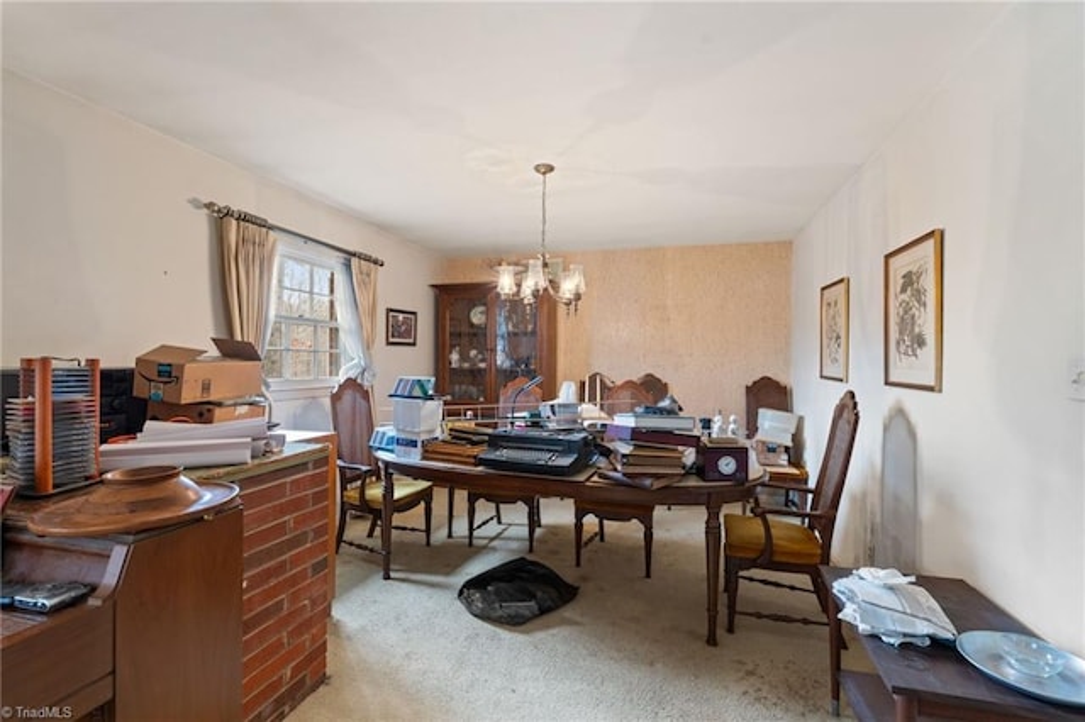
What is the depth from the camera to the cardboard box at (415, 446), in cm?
249.8
